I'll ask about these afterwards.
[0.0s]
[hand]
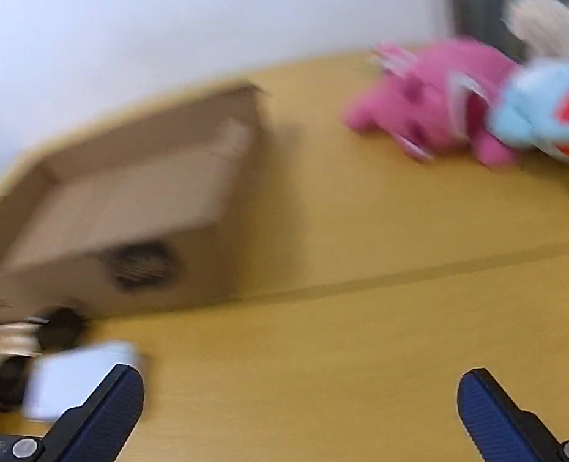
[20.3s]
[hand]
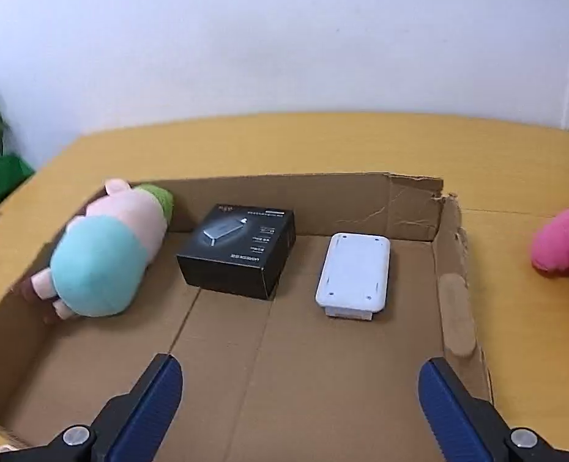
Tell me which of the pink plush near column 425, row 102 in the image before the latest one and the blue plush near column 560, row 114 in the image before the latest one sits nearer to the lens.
the blue plush
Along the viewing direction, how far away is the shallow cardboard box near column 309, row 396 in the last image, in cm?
approximately 28.0 centimetres
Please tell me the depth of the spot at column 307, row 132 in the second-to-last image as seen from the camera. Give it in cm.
approximately 55.9 centimetres
